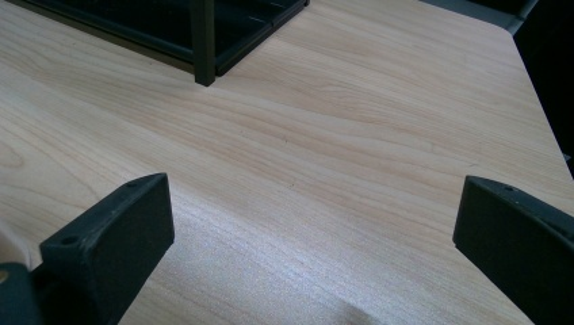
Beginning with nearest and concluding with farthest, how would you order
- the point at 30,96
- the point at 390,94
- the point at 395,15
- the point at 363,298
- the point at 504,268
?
the point at 504,268 → the point at 363,298 → the point at 30,96 → the point at 390,94 → the point at 395,15

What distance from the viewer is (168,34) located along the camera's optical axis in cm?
28.3

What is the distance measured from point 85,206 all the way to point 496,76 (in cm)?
46.2

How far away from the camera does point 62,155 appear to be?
19.0 cm

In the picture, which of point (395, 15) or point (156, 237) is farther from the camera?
point (395, 15)

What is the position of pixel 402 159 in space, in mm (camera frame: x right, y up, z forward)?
(95, 3, 239)

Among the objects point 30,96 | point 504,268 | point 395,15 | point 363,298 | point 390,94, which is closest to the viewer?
point 504,268

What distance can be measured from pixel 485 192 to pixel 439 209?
0.136 meters

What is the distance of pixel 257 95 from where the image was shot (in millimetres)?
267

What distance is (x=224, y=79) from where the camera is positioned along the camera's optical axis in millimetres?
277

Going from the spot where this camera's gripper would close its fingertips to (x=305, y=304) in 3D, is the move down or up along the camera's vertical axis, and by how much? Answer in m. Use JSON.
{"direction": "down", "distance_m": 0.065}

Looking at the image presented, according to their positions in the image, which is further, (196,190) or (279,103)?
(279,103)

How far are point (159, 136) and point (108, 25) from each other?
0.519 feet

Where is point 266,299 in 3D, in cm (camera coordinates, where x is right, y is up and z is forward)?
(-1.0, -6.9, 14.7)

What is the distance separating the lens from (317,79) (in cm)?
30.3

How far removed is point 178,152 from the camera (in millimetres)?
206

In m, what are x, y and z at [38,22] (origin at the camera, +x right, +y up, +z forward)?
(-0.250, 0.141, 0.295)

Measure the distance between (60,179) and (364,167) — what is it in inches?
8.01

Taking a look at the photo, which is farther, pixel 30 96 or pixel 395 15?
pixel 395 15

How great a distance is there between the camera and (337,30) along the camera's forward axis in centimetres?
40.0

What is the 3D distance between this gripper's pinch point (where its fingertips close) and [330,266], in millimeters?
77

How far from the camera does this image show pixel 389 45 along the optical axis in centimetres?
39.4

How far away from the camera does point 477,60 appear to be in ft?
1.328

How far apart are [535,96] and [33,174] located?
0.496 m

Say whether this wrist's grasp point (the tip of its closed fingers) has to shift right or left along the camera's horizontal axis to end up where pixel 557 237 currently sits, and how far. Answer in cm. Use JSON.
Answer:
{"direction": "right", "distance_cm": 5.2}

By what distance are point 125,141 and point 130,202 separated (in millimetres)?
158

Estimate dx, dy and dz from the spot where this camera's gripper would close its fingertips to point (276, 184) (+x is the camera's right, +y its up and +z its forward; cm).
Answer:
(-1.5, -0.9, 8.8)
